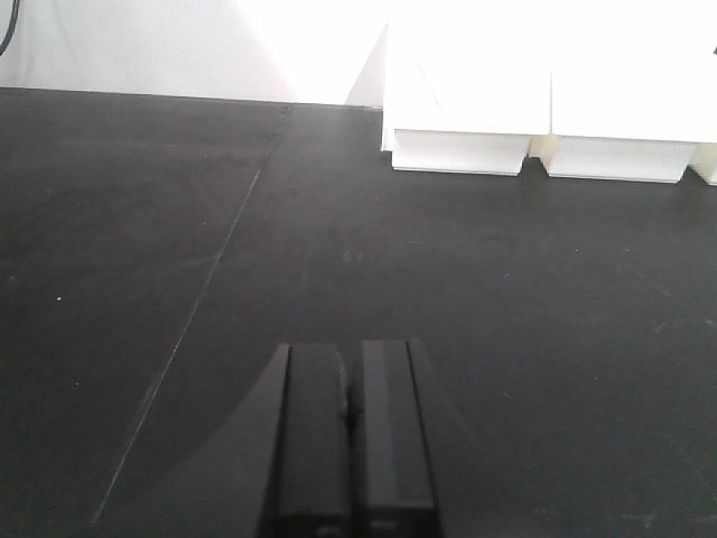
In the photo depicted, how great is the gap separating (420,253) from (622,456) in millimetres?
198

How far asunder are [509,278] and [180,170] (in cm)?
33.1

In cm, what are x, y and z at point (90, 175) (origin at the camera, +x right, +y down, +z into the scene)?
(-24.6, -6.5, 53.4)

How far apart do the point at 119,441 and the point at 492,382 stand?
0.666 feet

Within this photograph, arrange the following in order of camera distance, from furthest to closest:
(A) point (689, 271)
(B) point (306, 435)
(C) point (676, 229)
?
(C) point (676, 229) → (A) point (689, 271) → (B) point (306, 435)

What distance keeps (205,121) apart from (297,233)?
283mm

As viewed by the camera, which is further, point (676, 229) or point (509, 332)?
point (676, 229)

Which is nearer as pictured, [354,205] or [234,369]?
[234,369]

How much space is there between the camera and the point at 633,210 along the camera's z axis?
505 mm

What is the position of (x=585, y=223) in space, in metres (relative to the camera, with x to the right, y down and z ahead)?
(0.205, -0.017, 0.482)

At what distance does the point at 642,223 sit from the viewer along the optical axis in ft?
1.593

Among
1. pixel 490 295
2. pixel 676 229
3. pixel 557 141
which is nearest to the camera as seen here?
pixel 490 295

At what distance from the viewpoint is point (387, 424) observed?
86 millimetres

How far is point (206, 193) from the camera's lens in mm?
511

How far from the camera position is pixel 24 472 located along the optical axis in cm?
26.1

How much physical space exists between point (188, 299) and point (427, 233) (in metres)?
0.199

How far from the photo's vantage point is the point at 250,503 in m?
0.066

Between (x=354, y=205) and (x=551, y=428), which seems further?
(x=354, y=205)

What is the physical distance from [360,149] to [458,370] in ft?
1.107

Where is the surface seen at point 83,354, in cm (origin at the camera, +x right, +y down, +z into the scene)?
(-15.5, 6.6, 32.8)

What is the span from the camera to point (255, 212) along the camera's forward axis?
484 mm

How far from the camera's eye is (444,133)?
53.1 centimetres

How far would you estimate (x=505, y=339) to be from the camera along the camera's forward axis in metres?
0.354
